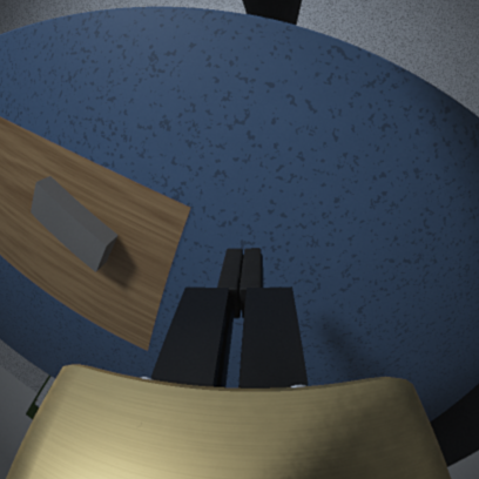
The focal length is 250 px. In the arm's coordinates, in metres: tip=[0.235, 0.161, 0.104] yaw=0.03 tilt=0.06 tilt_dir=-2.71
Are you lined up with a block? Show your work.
Block: at (72, 223)
Going straight down, the gripper lands at: (253, 217)
Offset right in the image ≈ -0.155 m
Offset up in the image ≈ 0.004 m
Image right, in the arm's axes = (cos(yaw), sin(yaw)) = (cos(0.03), sin(0.03)) = (1.000, 0.030)
Image up, in the arm's axes = (-sin(yaw), cos(yaw)) = (-0.030, 1.000)
Move = offset right × image right + offset up × image up = -0.155 × (1.000, 0.030) + 0.004 × (-0.030, 1.000) = (-0.155, -0.001) m
Goal = tip + move = (0.235, 0.161) + (-0.155, -0.001) = (0.080, 0.160) m
Distance to move = √((-0.155)² + (-0.001)²) = 0.155 m
Lined up (within 0.02 m)? 0.155 ≥ 0.02, so no
